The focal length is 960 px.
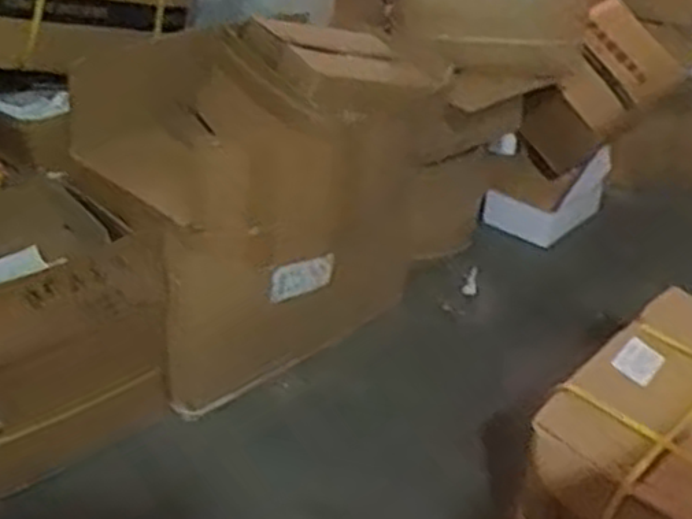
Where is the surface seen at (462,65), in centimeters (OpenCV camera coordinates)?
(21.8, -36.3, 178.5)

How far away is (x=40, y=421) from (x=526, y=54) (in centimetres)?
110.0

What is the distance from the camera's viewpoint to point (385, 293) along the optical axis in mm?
1836

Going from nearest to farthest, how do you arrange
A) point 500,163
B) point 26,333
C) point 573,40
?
point 26,333 < point 573,40 < point 500,163

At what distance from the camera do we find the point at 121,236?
1652 millimetres

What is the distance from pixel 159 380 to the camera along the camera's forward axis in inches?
66.70

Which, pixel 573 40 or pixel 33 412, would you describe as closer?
pixel 33 412

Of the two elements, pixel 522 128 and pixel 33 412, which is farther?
pixel 522 128

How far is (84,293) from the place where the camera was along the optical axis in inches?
60.46

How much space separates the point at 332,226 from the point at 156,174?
0.314m

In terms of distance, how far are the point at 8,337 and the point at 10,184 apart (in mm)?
332

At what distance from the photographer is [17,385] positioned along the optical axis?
1.550 metres

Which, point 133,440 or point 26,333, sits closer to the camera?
point 26,333

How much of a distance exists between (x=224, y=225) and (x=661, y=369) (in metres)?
0.741

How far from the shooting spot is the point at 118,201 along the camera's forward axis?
65.66 inches

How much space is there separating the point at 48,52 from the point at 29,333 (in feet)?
1.664

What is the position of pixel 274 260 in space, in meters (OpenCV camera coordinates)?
(-0.125, 0.002, 1.698)

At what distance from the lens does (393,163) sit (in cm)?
166.0

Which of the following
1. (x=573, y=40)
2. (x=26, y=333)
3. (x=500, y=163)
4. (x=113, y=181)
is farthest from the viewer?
(x=500, y=163)

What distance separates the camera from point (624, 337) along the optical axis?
147.0 cm

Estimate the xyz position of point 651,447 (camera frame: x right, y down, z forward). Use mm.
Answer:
(415, 255, 1295)

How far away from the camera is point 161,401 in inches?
68.59

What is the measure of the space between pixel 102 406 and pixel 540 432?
77.5 centimetres
